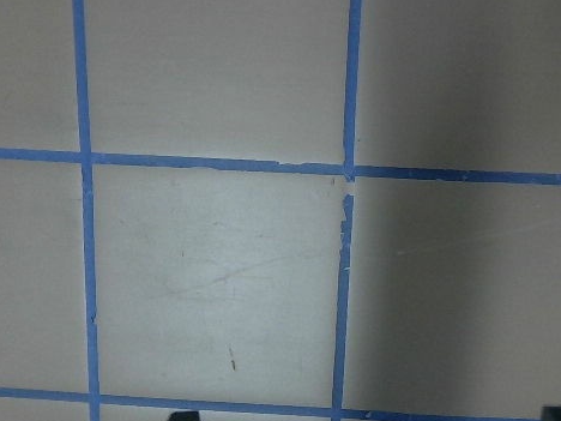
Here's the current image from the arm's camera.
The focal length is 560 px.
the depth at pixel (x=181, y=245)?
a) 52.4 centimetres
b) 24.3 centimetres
a
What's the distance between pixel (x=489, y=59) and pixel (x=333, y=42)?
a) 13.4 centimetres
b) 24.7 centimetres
a
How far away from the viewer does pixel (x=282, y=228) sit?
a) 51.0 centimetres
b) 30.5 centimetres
a
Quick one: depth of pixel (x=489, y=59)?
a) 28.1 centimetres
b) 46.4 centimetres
b
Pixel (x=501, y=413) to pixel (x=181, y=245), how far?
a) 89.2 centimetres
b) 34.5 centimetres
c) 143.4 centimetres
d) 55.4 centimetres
b
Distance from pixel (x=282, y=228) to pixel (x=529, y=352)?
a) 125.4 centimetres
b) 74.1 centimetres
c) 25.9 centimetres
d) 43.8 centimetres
c
